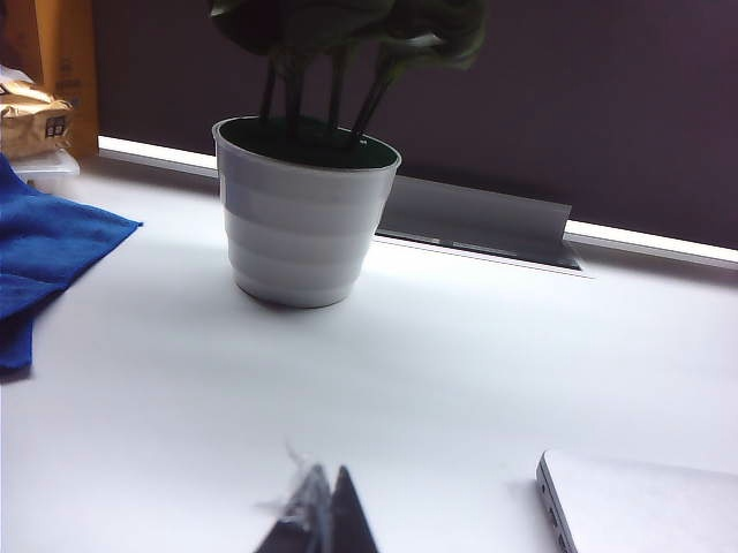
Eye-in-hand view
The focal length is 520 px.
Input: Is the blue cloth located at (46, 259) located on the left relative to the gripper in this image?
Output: Yes.
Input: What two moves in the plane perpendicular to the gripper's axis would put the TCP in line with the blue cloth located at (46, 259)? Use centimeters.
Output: 27.0 left; 12.0 down
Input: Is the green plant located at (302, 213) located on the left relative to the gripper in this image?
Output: Yes.
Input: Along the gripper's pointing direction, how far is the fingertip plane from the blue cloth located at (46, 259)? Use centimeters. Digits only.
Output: 32.3
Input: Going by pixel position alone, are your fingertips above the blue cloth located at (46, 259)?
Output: No.
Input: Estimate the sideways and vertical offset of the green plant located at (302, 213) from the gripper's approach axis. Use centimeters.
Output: 5.1 left; 6.8 down
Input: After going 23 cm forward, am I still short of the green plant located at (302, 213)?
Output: Yes.
